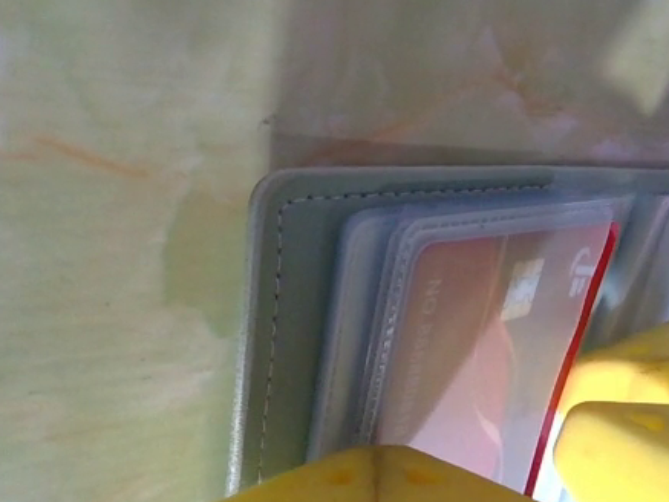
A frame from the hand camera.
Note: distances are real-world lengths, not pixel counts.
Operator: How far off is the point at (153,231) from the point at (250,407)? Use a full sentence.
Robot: In the real scene, the point at (250,407) and the point at (153,231) are separated by 31 mm, point to point.
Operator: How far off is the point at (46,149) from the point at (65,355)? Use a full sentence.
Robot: The straight-line distance between the point at (65,355) and the point at (46,149) is 24 mm.
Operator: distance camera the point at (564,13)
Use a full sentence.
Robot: From where the picture was taken, the point at (564,13) is about 95 mm away.
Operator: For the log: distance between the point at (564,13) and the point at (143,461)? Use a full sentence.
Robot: The 3D distance between the point at (564,13) and the point at (143,461) comes to 93 mm.
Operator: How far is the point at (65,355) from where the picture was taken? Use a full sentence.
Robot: The distance from the camera to the point at (65,355) is 72 mm.
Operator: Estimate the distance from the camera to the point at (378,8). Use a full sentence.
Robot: The camera is separated from the point at (378,8) by 77 mm.
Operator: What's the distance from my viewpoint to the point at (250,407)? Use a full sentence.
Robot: The range from the camera to the point at (250,407) is 87 mm.
